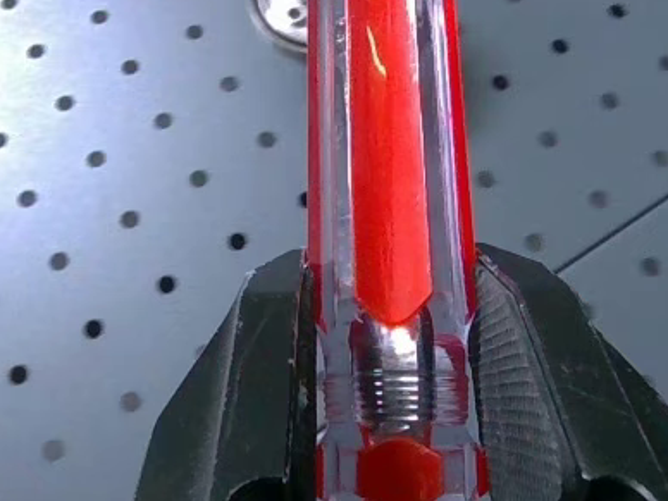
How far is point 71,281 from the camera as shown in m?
0.202

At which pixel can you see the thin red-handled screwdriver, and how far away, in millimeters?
(389, 140), 98 millimeters

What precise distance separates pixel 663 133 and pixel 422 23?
0.133 meters

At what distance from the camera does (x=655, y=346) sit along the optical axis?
18.9 cm

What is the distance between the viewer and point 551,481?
2.56 inches

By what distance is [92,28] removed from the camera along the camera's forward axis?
0.741 feet

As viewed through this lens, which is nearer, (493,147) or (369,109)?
(369,109)

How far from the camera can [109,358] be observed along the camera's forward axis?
0.196 metres

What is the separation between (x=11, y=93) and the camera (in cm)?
22.0

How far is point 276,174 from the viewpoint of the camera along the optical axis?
8.22 inches

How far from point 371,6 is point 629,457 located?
7.5cm

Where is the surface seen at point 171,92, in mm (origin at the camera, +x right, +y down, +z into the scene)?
(-53, -52, 218)

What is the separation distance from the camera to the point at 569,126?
20.8cm

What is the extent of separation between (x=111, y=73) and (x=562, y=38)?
14.8 centimetres

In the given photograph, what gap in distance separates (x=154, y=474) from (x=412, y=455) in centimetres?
3.6

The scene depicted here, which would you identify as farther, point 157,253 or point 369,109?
point 157,253

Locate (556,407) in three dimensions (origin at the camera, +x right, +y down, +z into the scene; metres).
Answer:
(0.021, 0.015, 0.067)

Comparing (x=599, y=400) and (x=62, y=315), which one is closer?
(x=599, y=400)
